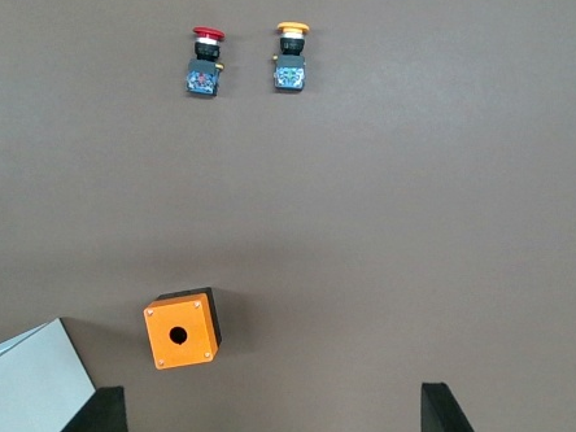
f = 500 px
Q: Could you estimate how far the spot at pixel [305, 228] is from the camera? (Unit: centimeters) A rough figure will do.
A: approximately 65 centimeters
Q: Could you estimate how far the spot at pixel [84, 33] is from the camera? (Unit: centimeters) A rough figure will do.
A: approximately 64 centimeters
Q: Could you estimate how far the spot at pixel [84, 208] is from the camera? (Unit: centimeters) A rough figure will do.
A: approximately 66 centimeters
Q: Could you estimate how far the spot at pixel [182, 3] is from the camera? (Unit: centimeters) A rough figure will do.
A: approximately 62 centimeters
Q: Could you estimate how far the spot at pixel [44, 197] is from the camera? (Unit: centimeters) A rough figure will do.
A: approximately 66 centimeters
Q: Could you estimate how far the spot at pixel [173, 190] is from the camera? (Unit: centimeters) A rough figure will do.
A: approximately 65 centimeters
